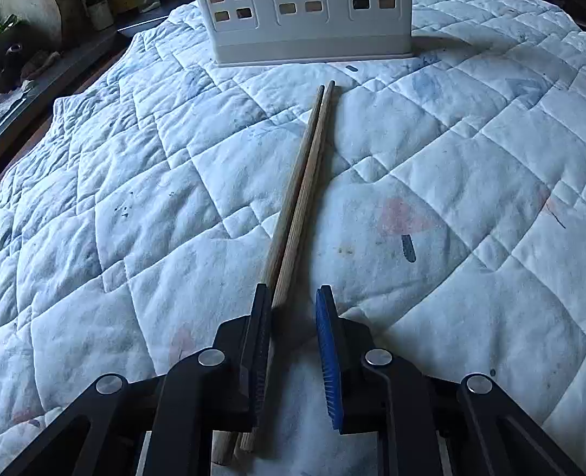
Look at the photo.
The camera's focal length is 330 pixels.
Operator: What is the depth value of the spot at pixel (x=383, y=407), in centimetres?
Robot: 6.9 centimetres
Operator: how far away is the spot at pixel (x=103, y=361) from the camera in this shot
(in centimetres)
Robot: 13.3 centimetres
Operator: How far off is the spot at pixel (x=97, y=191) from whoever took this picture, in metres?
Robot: 0.209 metres
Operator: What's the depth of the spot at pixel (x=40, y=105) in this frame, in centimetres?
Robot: 48.5 centimetres
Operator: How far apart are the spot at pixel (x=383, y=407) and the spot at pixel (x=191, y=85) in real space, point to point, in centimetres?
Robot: 29.5 centimetres
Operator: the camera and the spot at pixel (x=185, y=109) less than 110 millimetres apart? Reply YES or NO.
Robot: NO
